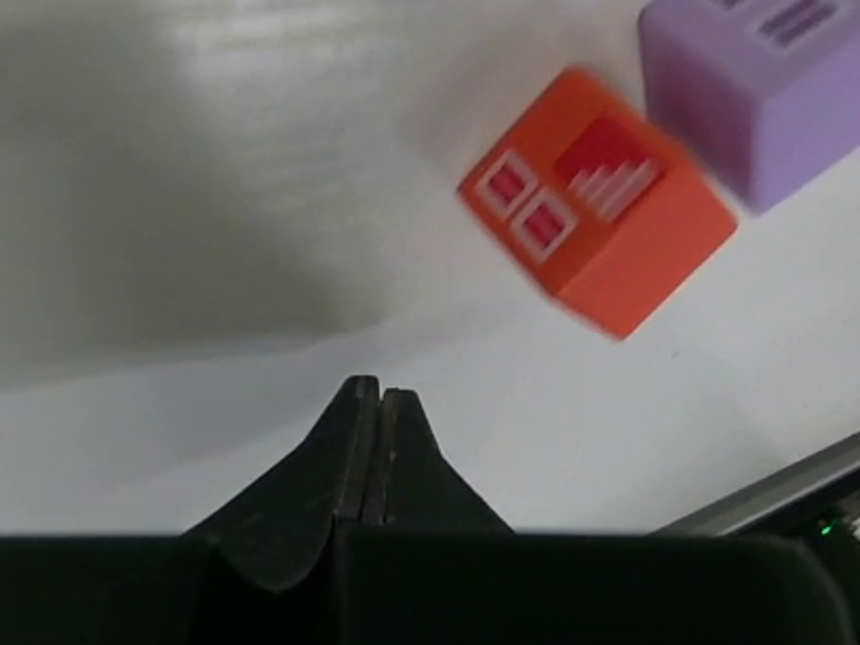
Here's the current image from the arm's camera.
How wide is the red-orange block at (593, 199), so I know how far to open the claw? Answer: Maybe 4.0 cm.
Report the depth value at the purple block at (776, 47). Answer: Roughly 12.5 cm.
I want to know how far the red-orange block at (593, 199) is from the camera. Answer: 12.9 cm or so.
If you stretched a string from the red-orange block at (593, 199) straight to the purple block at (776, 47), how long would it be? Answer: approx 3.6 cm
